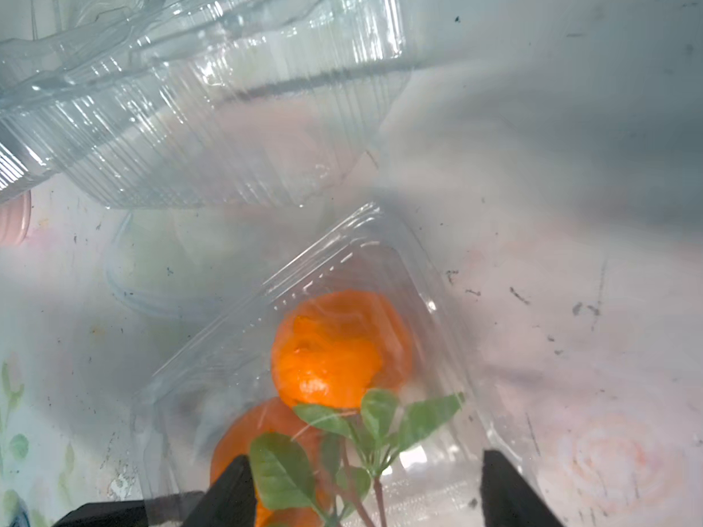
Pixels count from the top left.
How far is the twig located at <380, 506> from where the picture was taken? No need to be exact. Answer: 20 cm.
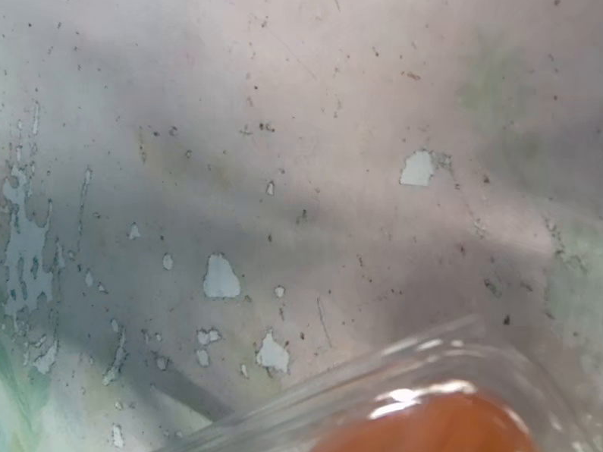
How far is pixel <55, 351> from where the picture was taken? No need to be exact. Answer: 32 cm.
